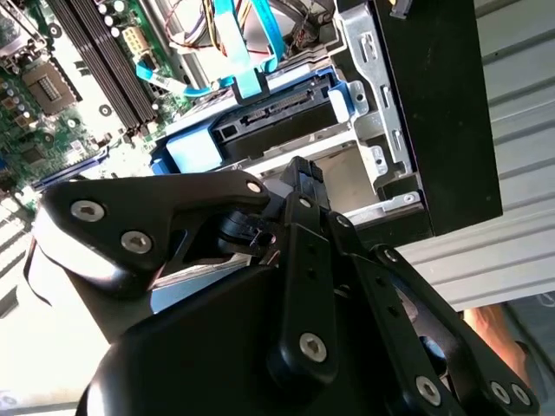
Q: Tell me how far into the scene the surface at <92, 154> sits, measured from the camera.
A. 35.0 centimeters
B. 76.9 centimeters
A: A
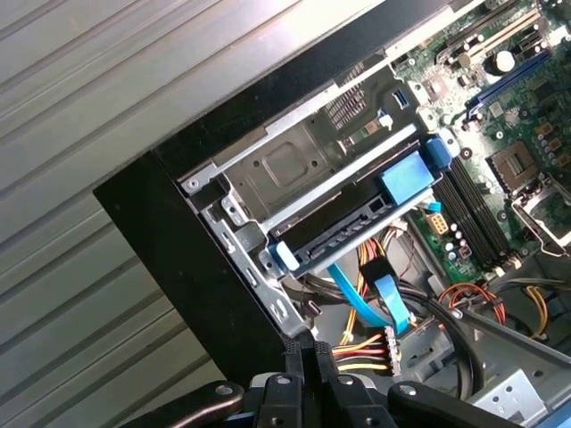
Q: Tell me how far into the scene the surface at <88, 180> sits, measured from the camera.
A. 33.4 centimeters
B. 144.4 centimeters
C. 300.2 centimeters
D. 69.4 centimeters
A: A
